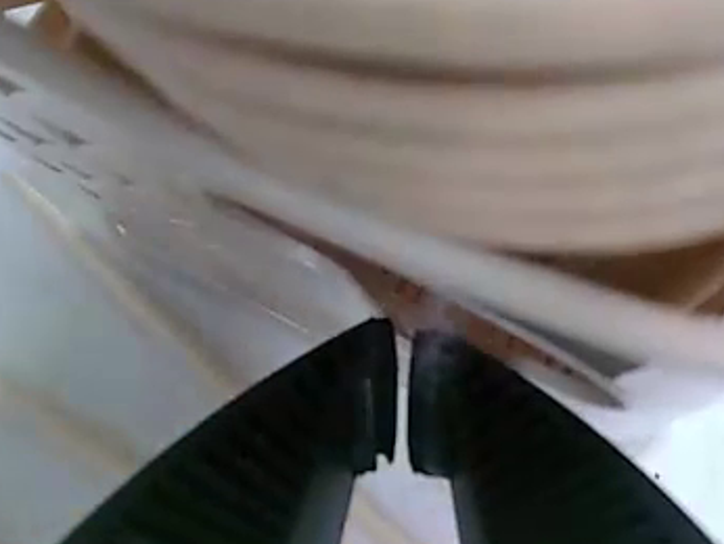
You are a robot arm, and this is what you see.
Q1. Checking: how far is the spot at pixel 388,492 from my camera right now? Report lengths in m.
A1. 0.211 m.

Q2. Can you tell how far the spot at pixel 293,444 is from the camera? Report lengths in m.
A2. 0.109 m.

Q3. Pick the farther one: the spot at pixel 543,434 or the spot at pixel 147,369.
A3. The spot at pixel 147,369.

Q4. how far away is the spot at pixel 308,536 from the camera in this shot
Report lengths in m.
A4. 0.098 m.

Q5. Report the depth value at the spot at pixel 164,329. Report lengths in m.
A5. 0.231 m.

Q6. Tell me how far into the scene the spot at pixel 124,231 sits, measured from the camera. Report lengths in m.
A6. 0.238 m.

